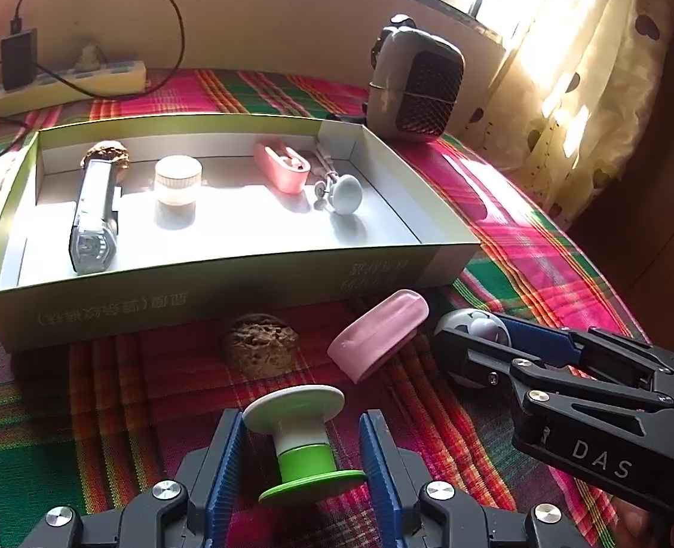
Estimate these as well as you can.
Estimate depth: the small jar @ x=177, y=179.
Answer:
18.5 cm
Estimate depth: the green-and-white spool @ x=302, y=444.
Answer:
10.0 cm
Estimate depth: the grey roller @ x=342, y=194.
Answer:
22.5 cm
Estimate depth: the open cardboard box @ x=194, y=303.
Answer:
13.5 cm
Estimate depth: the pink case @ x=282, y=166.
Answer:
22.9 cm
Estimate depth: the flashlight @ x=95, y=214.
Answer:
13.7 cm
